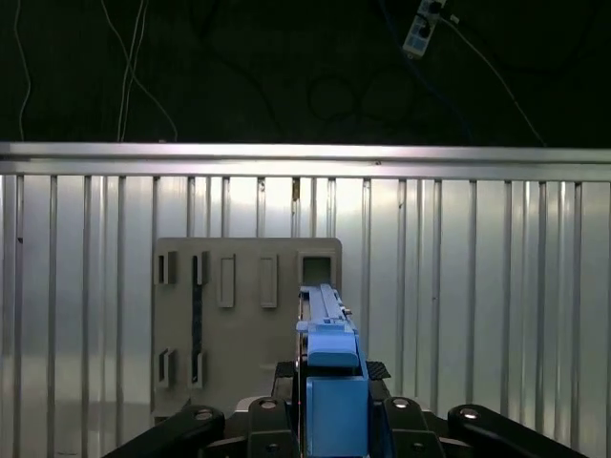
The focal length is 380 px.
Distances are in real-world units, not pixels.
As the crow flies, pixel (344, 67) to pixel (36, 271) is 43 inches.
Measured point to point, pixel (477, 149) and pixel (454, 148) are 1 inch apart.
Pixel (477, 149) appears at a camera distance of 17 inches.
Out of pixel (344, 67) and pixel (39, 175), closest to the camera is pixel (39, 175).
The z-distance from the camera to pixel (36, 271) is 17 inches.
